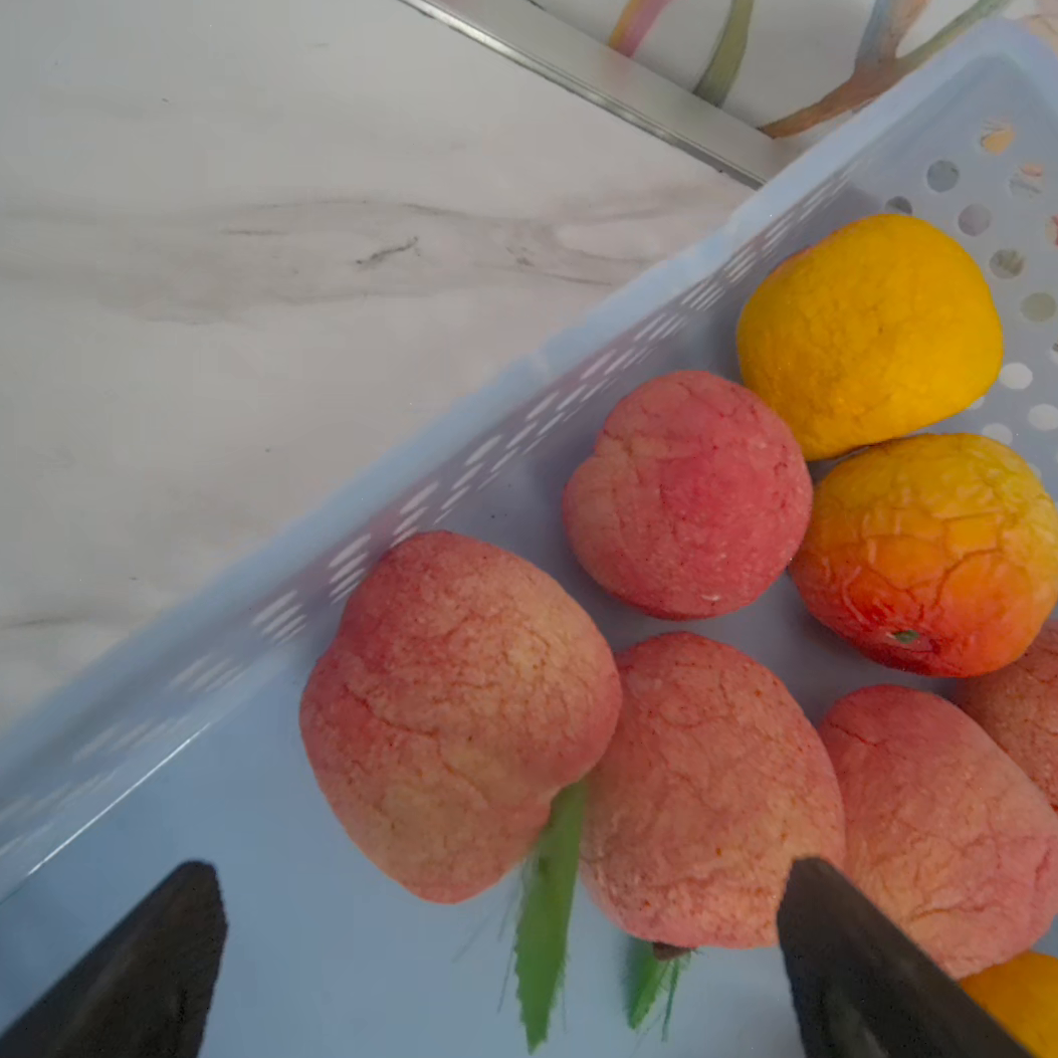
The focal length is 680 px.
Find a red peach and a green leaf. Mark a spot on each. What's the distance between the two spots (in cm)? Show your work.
Red peach: pixel (464, 686), depth ≈ 11.8 cm
Green leaf: pixel (558, 849), depth ≈ 12.9 cm
Gap in the image plane ≈ 3.6 cm
Depth gap = 12.9 - 11.8 = 1.1 cm
Total distance = sqrt(gap in the image plane^2 + depth gap^2) = sqrt(3.6^2 + 1.1^2) = 3.8 cm
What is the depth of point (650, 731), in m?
0.140
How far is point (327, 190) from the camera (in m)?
0.197
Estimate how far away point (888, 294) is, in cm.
16.4
